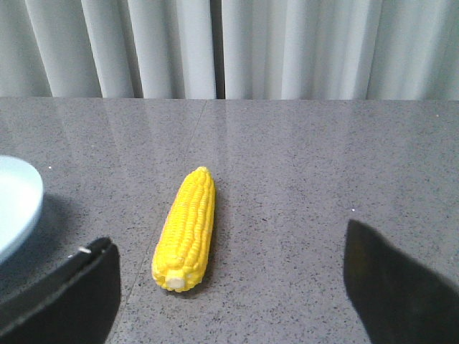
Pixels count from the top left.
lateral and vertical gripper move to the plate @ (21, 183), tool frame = 0.249 m to the left, 0.099 m down
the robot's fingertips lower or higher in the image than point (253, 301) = higher
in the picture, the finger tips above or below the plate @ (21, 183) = below
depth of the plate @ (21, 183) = 0.423 m
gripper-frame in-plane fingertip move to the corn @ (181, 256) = 0.044 m to the left, 0.111 m down
